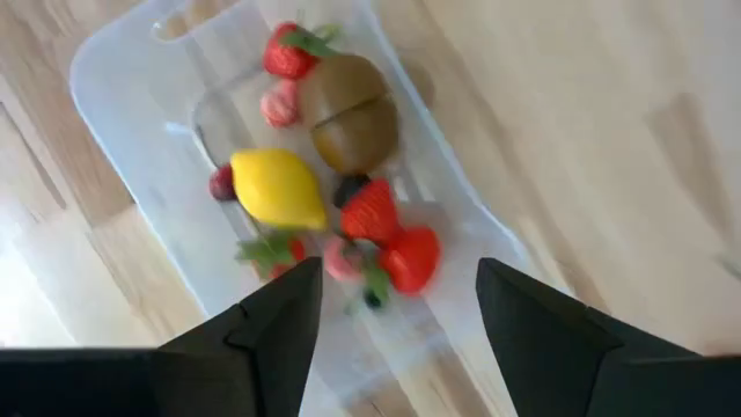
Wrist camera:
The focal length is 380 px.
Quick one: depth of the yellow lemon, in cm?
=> around 20.5 cm
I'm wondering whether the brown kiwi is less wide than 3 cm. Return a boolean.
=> false
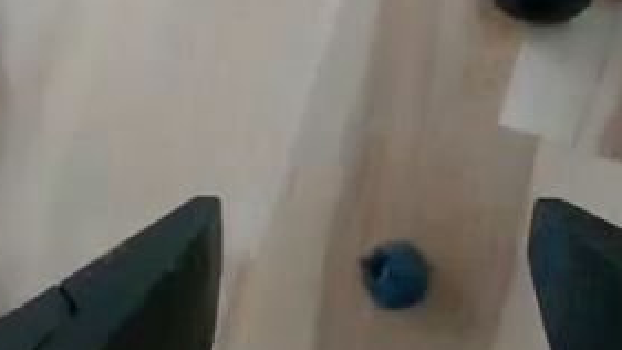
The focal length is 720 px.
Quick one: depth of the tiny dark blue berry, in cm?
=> around 15.9 cm
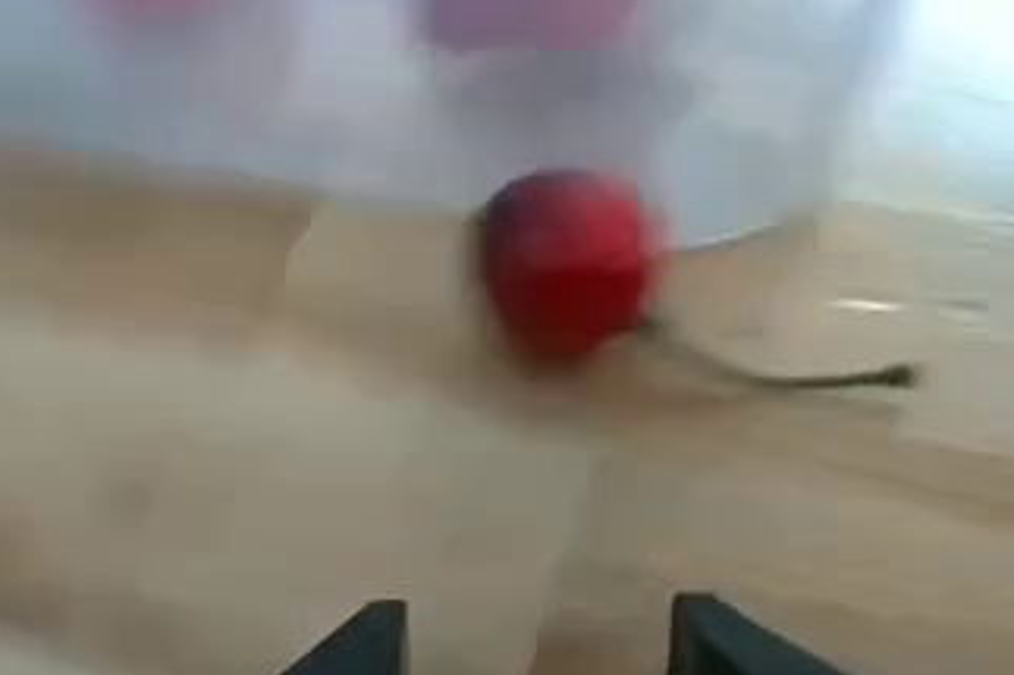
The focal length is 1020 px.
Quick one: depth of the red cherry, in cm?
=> around 12.7 cm
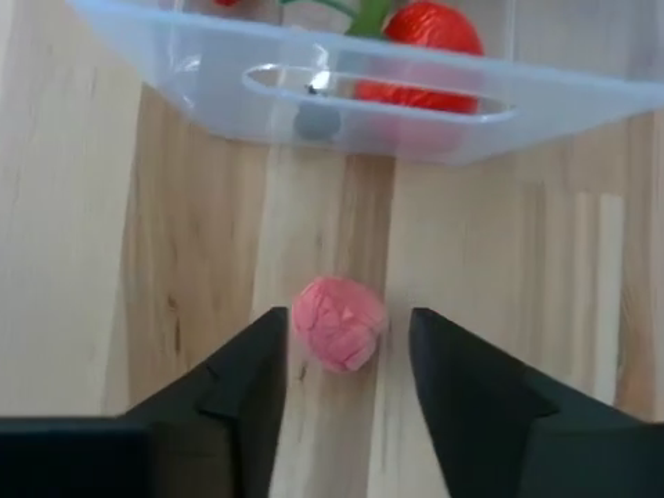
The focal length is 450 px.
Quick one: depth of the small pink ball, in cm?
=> around 12.9 cm
